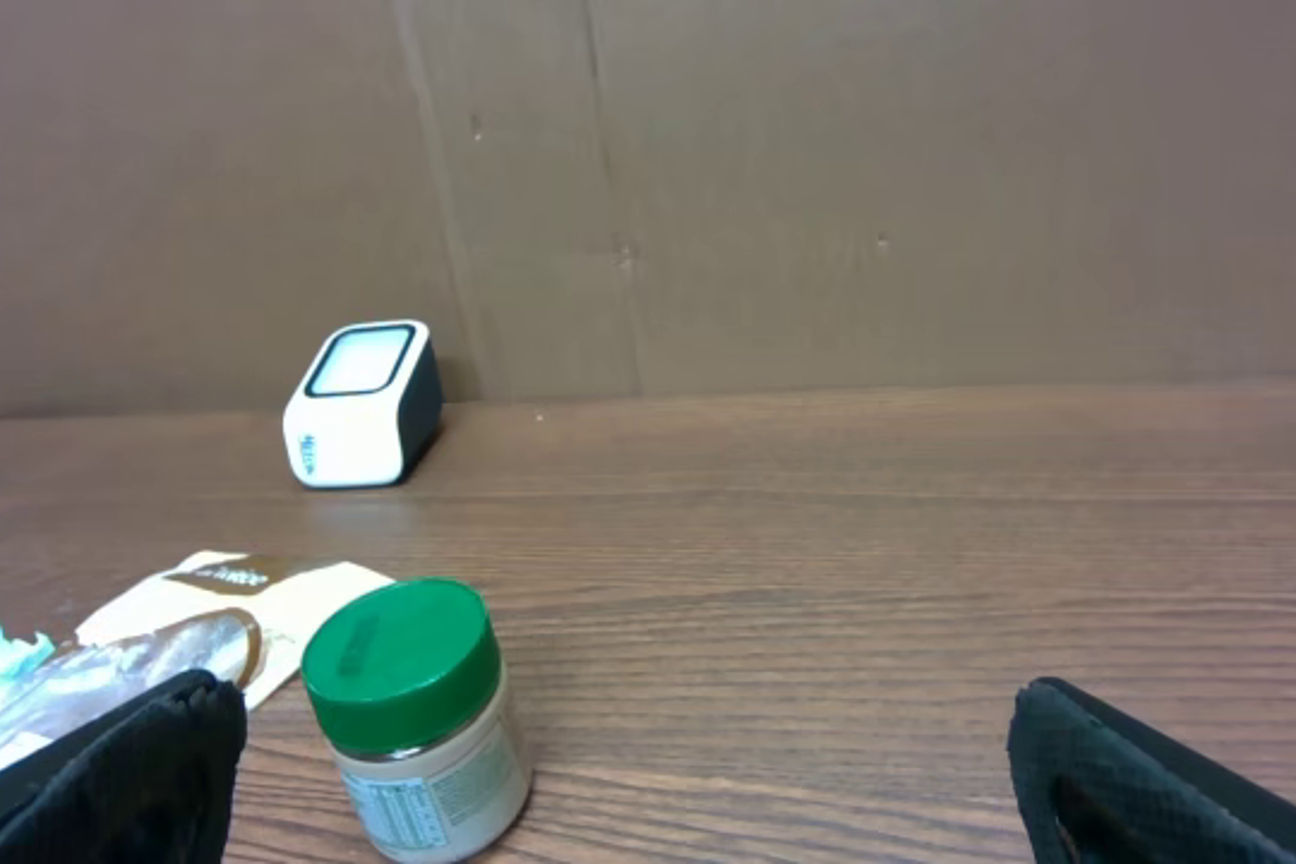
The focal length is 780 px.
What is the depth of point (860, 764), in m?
0.302
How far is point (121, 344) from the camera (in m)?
0.786
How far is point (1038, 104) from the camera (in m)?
0.503
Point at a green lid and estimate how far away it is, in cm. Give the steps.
Position in the image: (399, 661)
Edge pixels: (310, 697), (492, 637)
Size in the image = √((492 - 310)² + (697 - 637)²) = 192 px
Real size ≈ 6.1 cm
Distance = focal length · real size / size in the image = 780 · 6.1 / 192 = 24.8 cm
